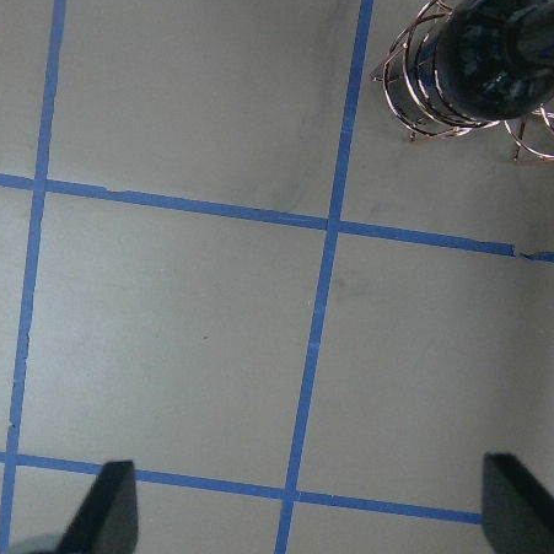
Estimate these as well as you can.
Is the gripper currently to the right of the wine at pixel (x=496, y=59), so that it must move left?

No

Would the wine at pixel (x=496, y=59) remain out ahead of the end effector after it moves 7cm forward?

Yes

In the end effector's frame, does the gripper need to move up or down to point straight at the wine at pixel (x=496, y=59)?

Up

